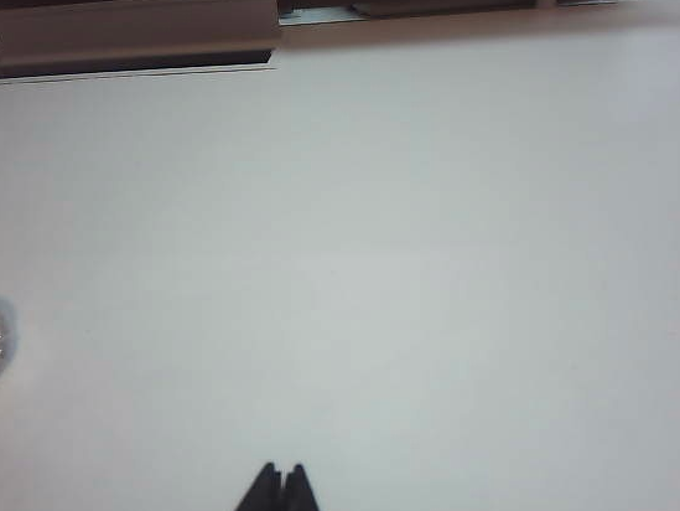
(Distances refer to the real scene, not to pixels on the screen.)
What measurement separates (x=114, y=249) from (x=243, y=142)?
15.7 centimetres

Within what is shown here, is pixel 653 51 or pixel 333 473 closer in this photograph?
pixel 333 473

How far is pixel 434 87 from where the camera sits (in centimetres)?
52.5

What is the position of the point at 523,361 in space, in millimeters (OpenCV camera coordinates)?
(84, 48, 258)

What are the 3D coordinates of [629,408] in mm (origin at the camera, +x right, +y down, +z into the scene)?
(120, 63, 233)

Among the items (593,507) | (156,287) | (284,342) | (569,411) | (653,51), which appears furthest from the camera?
(653,51)

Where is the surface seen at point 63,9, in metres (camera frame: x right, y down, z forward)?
(-0.337, -0.300, 0.697)

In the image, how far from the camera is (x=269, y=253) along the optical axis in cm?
34.2

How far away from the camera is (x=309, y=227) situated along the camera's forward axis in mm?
361

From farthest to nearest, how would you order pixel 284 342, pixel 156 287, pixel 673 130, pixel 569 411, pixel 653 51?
pixel 653 51
pixel 673 130
pixel 156 287
pixel 284 342
pixel 569 411

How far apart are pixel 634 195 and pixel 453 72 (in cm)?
25.1

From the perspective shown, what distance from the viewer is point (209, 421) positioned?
0.808ft

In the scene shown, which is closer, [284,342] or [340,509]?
[340,509]

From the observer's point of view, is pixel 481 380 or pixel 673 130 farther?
pixel 673 130

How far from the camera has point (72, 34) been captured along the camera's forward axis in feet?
2.337

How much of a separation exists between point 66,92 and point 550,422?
588mm

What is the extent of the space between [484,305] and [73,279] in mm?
240

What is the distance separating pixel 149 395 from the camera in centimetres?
26.1

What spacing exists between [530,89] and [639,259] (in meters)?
0.242

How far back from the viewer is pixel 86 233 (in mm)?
380

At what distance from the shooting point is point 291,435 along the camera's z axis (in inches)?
9.30

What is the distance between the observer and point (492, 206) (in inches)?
14.22

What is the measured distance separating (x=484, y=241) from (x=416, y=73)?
28.2 cm
